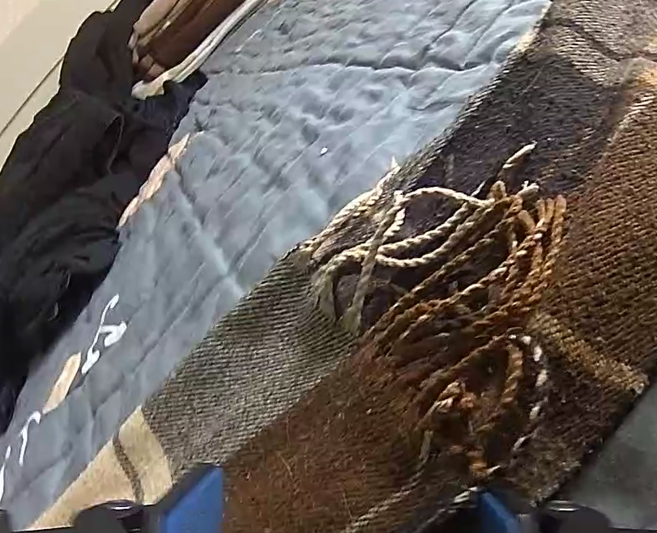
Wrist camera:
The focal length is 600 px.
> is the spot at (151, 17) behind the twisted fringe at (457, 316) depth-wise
Yes
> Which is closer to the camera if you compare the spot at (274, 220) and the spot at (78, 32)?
The spot at (274, 220)
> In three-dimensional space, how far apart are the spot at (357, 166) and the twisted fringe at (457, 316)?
182 mm
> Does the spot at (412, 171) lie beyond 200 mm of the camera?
Yes
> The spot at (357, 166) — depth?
348 mm
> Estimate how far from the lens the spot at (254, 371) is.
244 mm
